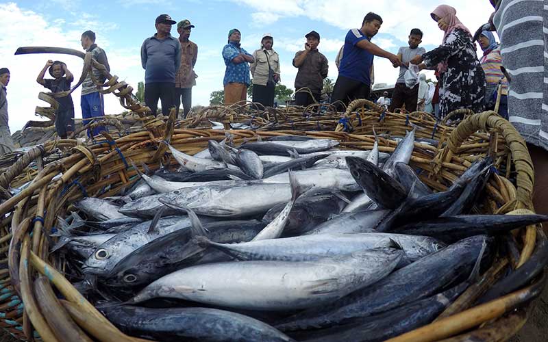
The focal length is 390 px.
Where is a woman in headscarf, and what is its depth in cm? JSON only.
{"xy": [455, 65], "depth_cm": 436.4}
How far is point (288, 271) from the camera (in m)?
1.76
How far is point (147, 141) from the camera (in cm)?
285.4
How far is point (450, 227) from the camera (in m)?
1.98
